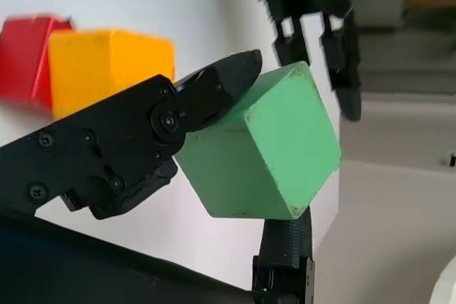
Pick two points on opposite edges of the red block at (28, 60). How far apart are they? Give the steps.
Actual size ≈ 5.0 cm
Edges: (18, 103), (40, 15)
Size in pixels = √((40 − 18)² + (103 − 15)²) = 91 px
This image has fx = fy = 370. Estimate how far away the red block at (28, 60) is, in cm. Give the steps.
Distance from the camera = focal length × actual size ÷ size in pixels = 370 × 5.0 ÷ 91 = 20.3 cm
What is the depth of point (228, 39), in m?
0.419
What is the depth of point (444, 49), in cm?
188.1
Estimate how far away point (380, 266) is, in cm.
118.3
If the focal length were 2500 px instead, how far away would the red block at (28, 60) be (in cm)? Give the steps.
Distance from the camera = focal length × actual size ÷ size in pixels = 2500 × 5.0 ÷ 91 = 137.4 cm
